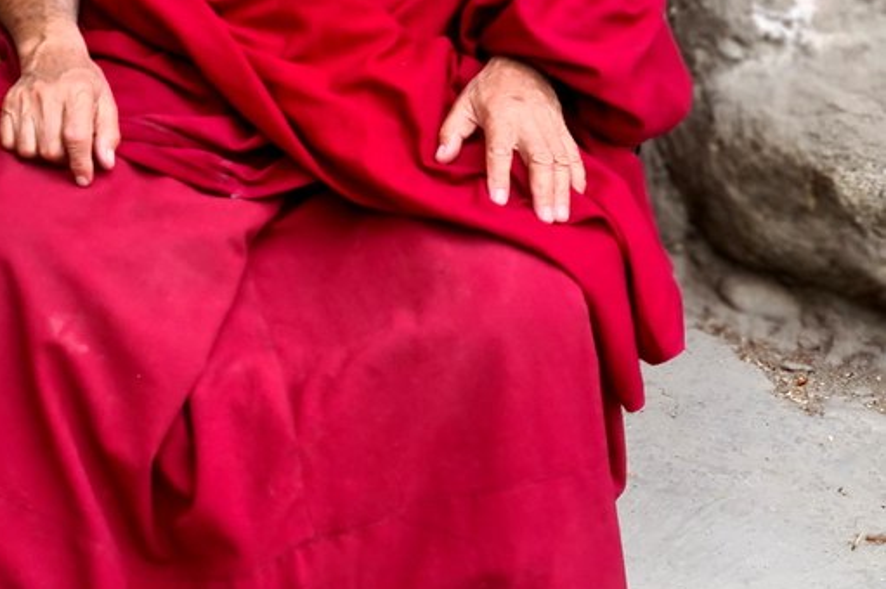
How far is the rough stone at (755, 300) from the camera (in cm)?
331.1
